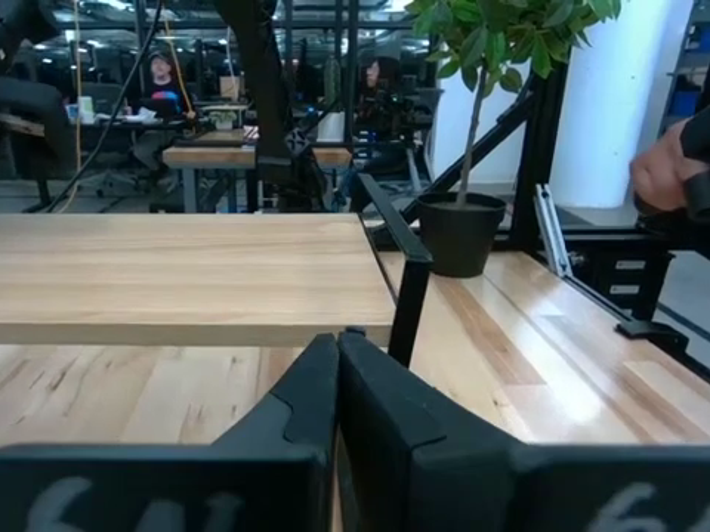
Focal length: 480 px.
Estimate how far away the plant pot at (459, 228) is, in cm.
65.8
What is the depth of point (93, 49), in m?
2.986
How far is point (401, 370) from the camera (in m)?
0.082
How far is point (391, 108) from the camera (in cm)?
308.2
